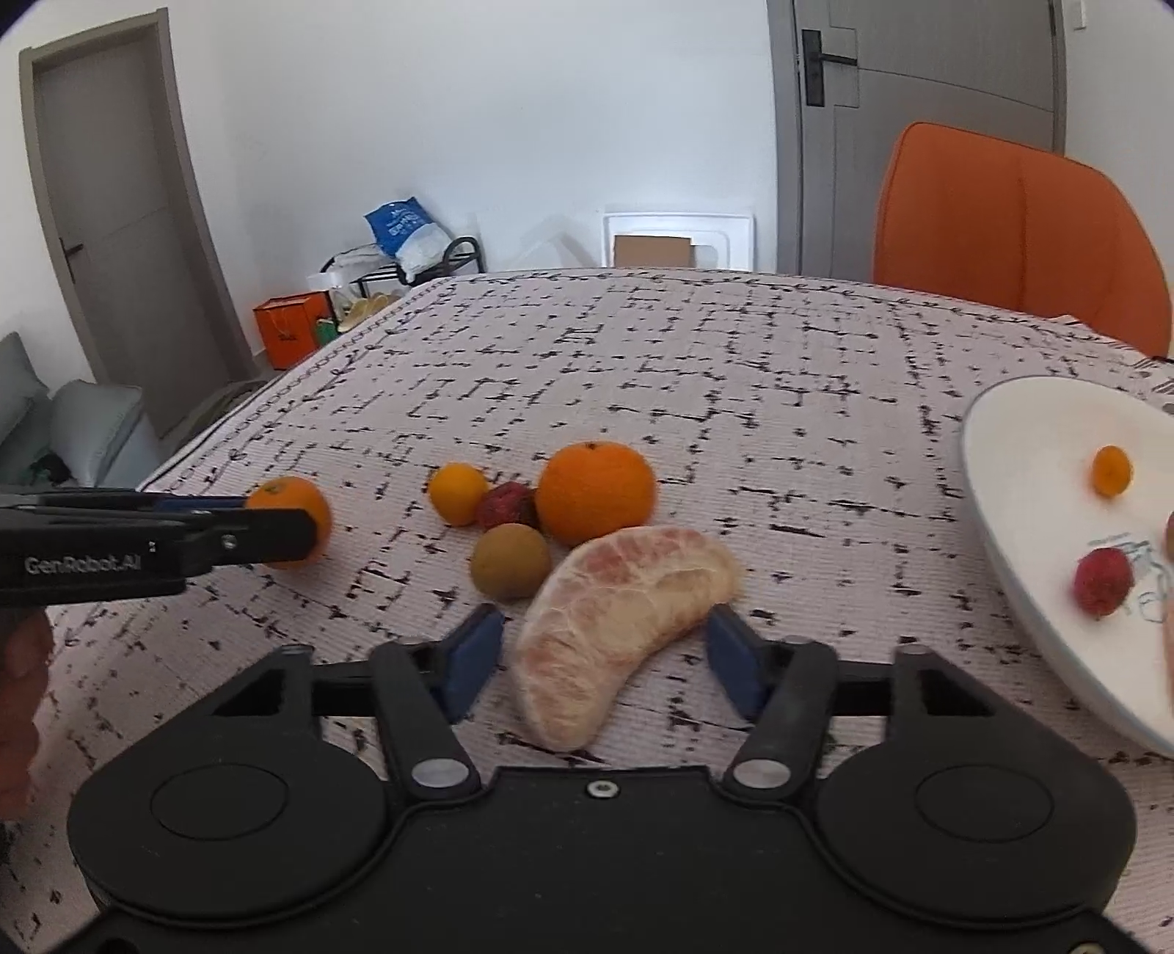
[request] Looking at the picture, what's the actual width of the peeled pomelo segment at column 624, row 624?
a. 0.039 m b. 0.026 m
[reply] a
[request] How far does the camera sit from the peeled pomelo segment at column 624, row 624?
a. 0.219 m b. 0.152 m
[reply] b
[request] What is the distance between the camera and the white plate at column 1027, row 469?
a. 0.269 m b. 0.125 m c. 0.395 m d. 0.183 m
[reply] d
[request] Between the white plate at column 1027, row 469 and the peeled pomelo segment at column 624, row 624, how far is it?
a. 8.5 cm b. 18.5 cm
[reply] b
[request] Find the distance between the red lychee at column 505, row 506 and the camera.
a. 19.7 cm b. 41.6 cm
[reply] a
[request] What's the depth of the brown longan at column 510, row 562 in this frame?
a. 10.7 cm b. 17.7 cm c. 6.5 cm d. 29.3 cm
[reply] b
